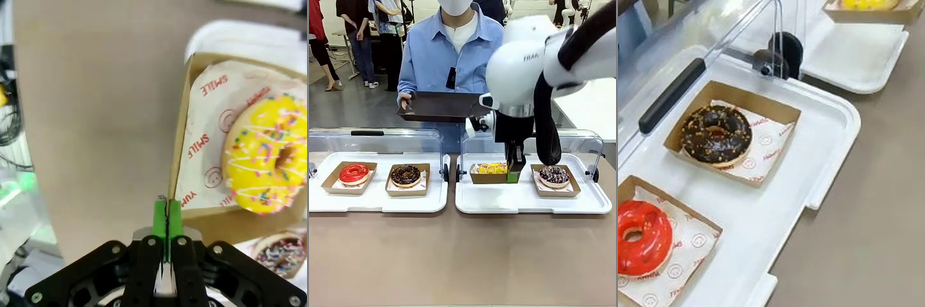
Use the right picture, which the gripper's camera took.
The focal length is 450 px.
**Find the depth of pixel (782, 45).
1) 134.0 cm
2) 62.2 cm
3) 28.9 cm**
2

**What is the true 3D distance from pixel (682, 28) to the brown table near (918, 191)?
1) 36.2 cm
2) 23.9 cm**
1

**Is pixel (682, 28) more in the foreground than the brown table near (918, 191)?
1) Yes
2) No**
1

**Guess how far pixel (639, 99) is from the lens.
1) 39.8 cm
2) 77.1 cm**
1

**Depth estimate for pixel (775, 223), please.
1) 141.4 cm
2) 32.6 cm
3) 86.7 cm
4) 53.2 cm**
4

**Check if pixel (634, 137) is closer to camera than pixel (809, 118).
1) Yes
2) No**
1

